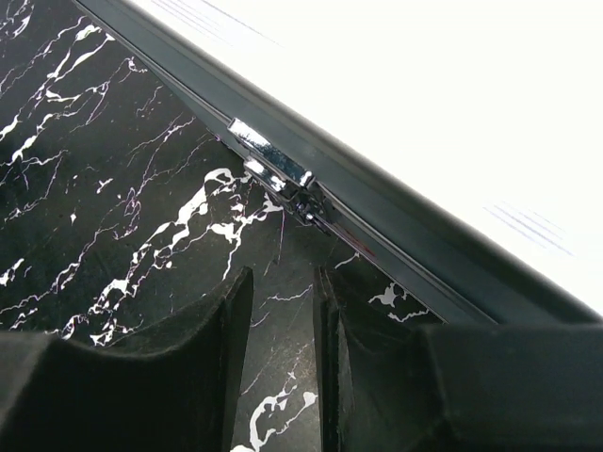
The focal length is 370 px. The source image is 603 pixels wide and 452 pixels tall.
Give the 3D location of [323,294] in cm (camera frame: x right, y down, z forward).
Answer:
(0.6, 1.9, 10.9)

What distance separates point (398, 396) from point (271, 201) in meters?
0.197

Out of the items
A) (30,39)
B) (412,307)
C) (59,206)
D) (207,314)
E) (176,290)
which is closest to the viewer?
(207,314)

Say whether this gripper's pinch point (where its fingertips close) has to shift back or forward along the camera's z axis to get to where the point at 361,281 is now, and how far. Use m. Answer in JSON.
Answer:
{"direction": "forward", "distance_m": 0.058}

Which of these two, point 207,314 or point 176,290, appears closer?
point 207,314

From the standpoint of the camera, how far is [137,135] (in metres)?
0.283

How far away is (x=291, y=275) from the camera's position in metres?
0.219

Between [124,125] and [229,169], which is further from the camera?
[124,125]

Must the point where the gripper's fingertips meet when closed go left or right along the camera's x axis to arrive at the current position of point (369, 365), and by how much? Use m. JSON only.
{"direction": "right", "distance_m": 0.017}

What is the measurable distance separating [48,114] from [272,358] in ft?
0.948

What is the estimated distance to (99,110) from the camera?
302mm

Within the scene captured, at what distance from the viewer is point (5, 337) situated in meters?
0.033

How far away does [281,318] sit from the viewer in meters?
0.215

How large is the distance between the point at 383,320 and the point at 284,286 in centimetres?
13.5

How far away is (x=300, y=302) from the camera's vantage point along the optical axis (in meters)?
0.214

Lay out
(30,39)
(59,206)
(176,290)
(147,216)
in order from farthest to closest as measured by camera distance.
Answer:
(30,39) → (59,206) → (147,216) → (176,290)

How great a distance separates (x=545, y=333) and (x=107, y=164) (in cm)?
31.0

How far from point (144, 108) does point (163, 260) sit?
125 mm

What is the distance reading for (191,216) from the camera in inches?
9.84

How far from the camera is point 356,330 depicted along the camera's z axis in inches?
3.14

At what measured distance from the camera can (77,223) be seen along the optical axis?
0.910 ft

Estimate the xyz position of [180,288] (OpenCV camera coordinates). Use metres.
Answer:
(-0.078, 0.038, 0.238)

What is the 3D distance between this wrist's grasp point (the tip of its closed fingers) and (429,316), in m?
0.090

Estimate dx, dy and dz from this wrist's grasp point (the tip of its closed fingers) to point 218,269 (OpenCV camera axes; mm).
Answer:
(-45, 9, 85)

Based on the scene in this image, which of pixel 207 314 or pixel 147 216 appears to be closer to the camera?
pixel 207 314

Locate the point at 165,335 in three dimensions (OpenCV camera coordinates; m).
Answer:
(-0.028, 0.022, 0.077)

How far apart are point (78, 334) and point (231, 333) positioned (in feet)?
0.667
